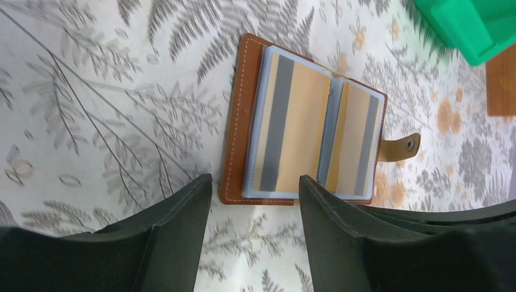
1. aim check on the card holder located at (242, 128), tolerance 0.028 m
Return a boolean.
True
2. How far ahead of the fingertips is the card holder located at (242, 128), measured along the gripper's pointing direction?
0.028 m from the fingertips.
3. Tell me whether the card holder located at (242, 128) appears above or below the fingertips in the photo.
In the photo, the card holder located at (242, 128) is above the fingertips.
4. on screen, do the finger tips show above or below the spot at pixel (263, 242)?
In the image, the finger tips are above the spot at pixel (263, 242).
